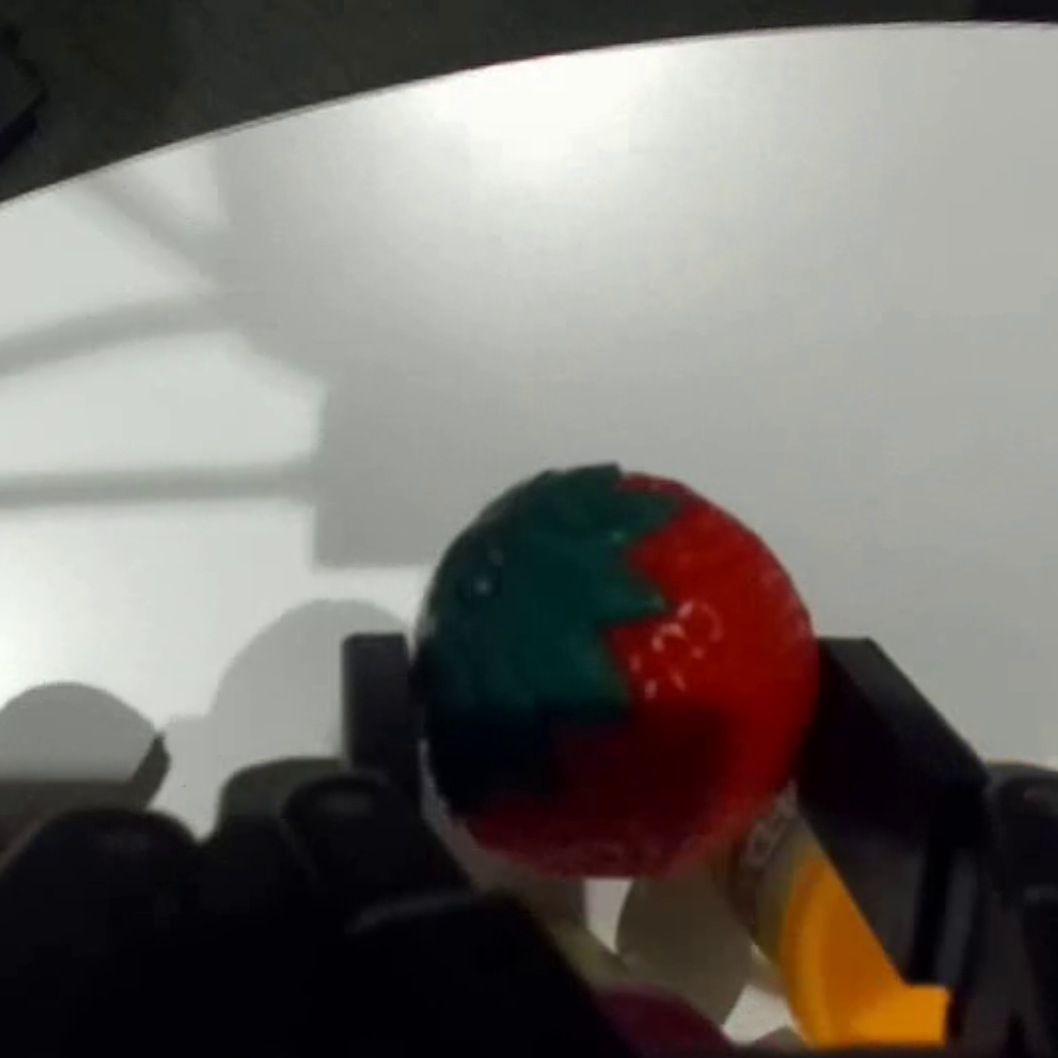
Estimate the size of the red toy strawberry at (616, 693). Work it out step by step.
Physical span ≈ 4.4 cm
Edges: (616, 467), (616, 877)
Span in pixels = 877 − 467 = 410 px
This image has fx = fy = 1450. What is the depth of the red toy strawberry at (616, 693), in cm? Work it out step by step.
Depth = focal length × physical span / span in pixels = 1450 × 4.4 / 410 = 15.6 cm
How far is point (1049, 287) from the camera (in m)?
0.265
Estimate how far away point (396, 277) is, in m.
0.253
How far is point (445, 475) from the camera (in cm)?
25.8
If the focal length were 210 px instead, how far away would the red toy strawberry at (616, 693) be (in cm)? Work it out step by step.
Depth = focal length × physical span / span in pixels = 210 × 4.4 / 410 = 2.3 cm
